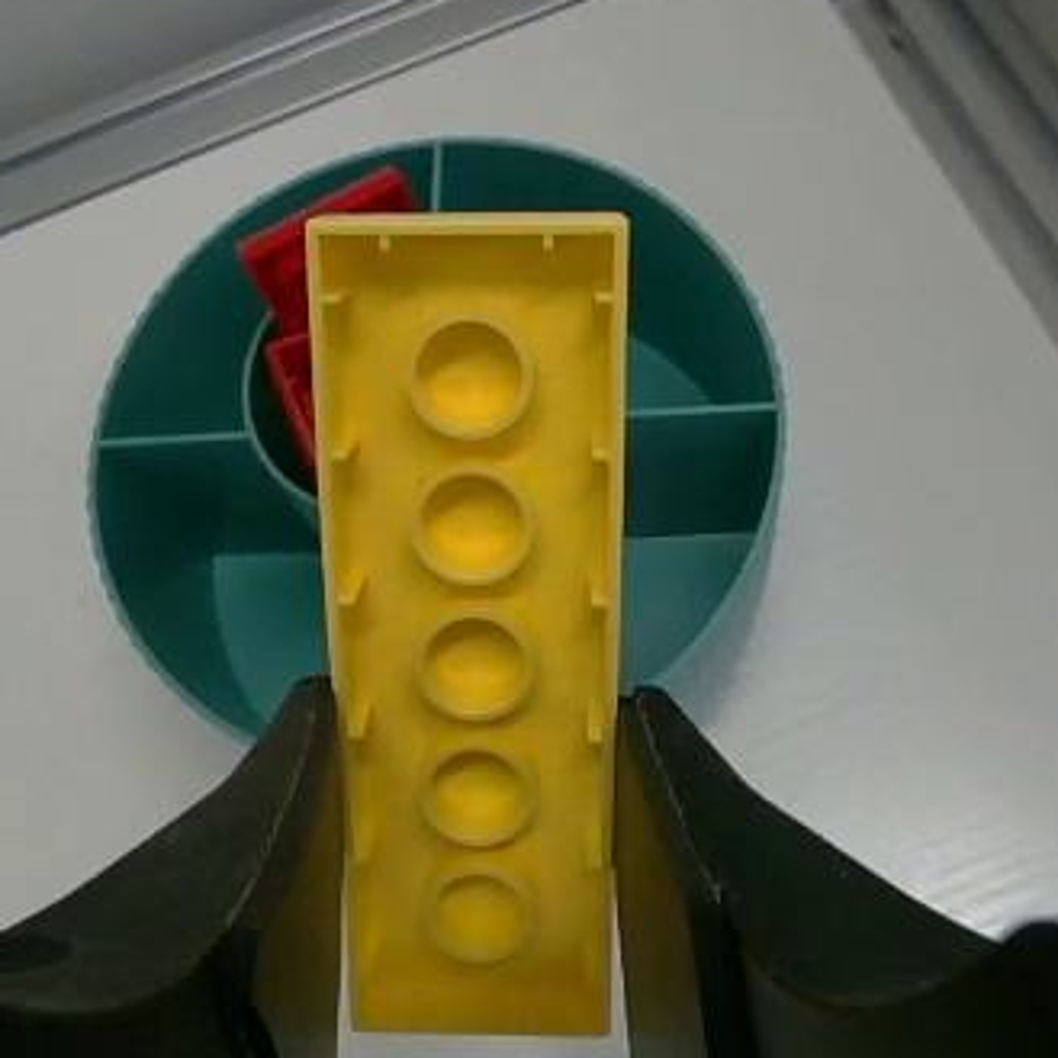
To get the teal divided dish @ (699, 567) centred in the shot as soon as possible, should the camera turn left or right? right
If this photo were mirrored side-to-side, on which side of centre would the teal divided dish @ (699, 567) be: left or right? left
